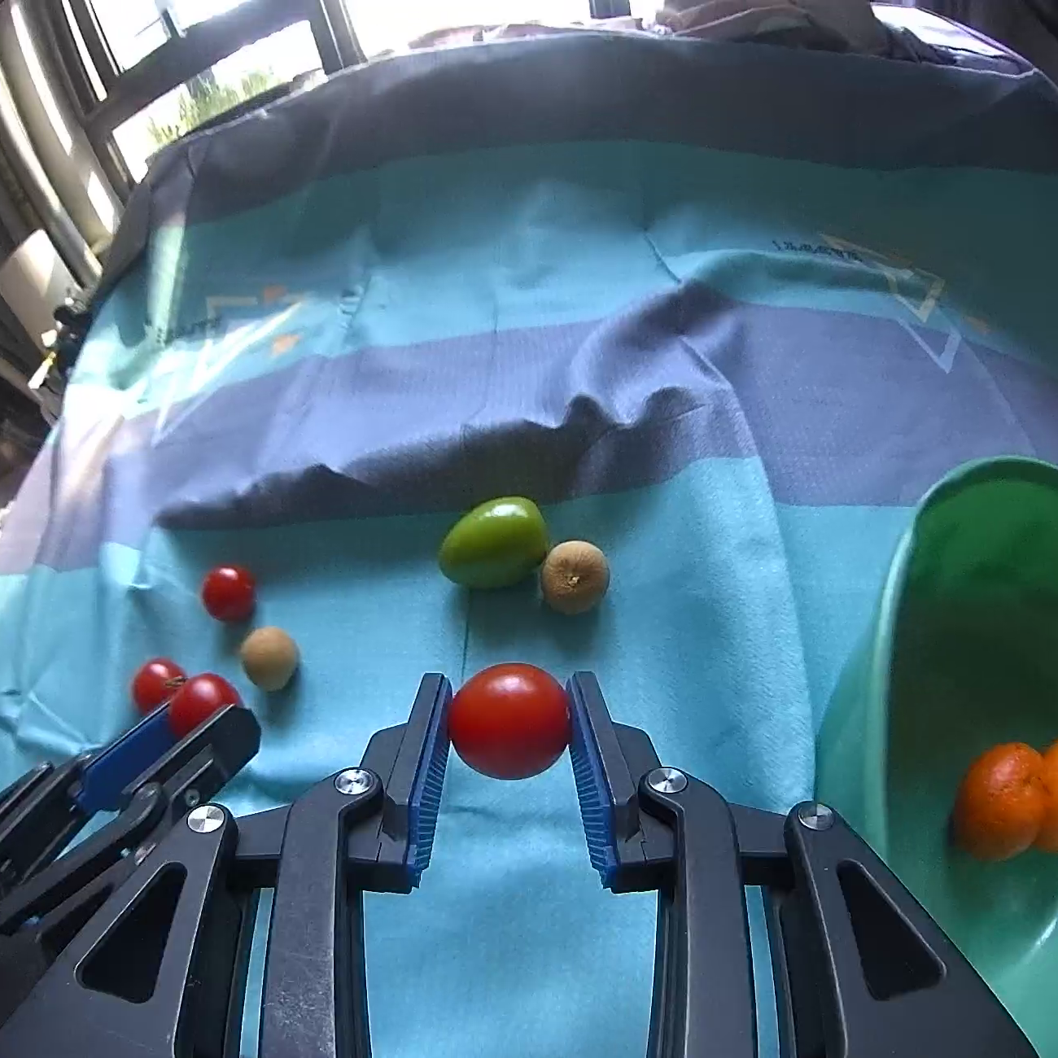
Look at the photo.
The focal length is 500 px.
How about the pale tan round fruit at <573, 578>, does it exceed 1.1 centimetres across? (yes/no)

Yes

